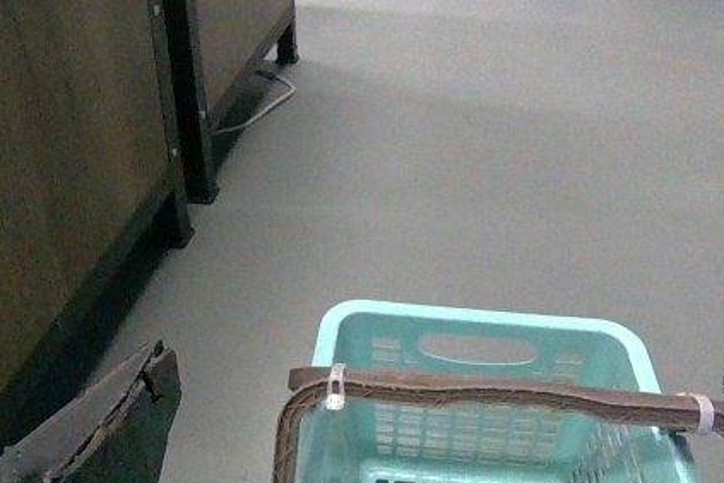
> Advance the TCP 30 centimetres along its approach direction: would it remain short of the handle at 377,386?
no
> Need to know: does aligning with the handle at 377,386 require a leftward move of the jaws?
yes
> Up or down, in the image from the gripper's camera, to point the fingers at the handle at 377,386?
down
